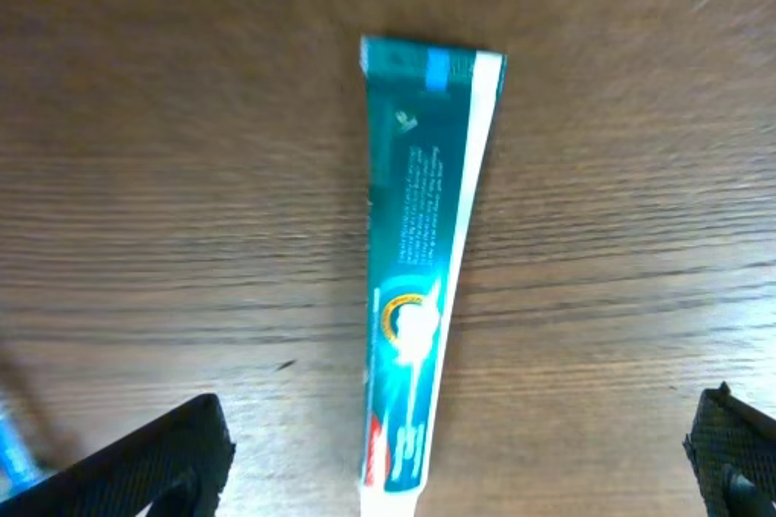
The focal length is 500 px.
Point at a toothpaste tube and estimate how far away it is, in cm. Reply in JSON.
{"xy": [434, 84], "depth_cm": 12.4}
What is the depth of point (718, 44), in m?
0.13
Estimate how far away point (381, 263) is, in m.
0.13
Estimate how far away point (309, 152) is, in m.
0.14
